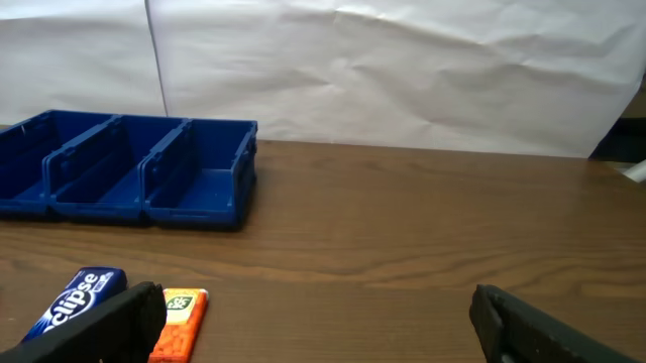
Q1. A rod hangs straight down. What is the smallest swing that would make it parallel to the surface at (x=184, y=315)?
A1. ~89 degrees.

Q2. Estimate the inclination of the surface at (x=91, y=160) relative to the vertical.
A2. ~1 degree.

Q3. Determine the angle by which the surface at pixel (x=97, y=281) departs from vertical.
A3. ~87 degrees.

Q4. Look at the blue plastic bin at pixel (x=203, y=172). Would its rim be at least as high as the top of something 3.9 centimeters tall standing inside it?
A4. Yes.

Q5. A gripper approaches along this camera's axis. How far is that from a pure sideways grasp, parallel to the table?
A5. ~30 degrees.

